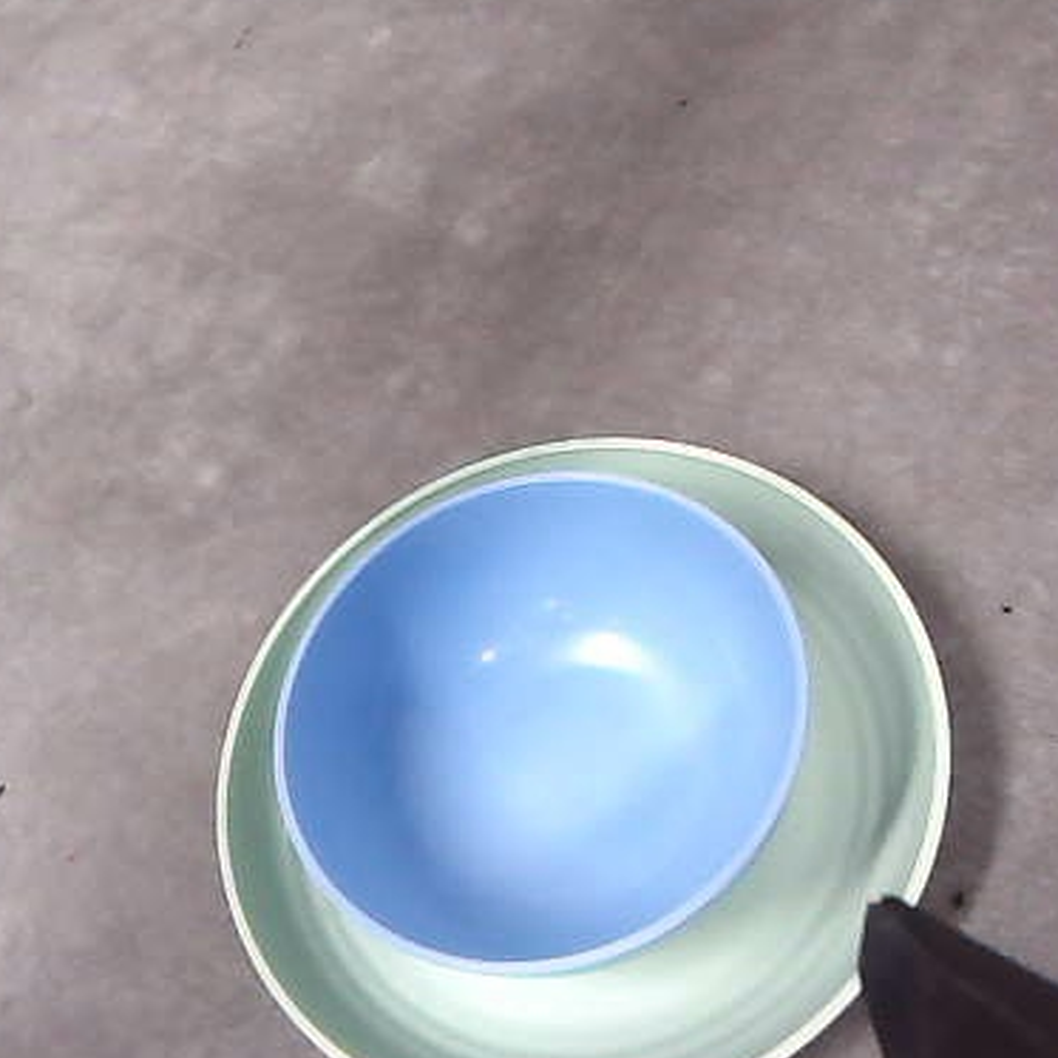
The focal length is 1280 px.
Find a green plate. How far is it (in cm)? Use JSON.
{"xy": [642, 1036], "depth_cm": 32.7}
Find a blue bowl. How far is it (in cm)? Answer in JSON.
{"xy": [543, 710], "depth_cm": 38.0}
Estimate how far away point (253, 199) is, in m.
0.55
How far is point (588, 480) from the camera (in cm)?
35.0
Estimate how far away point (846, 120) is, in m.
0.45
